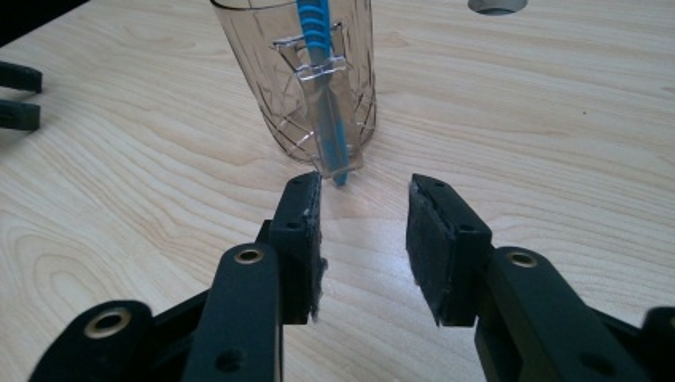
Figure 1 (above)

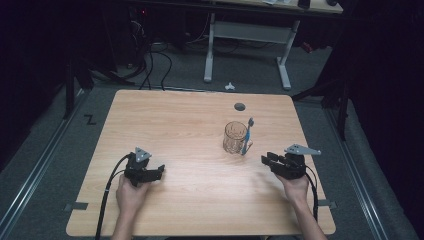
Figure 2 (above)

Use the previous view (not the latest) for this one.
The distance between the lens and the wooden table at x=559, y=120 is 21.0 cm.
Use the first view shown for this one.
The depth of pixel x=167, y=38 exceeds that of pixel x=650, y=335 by 32.5 cm.
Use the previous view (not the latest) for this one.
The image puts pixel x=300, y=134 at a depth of 19.9 cm.
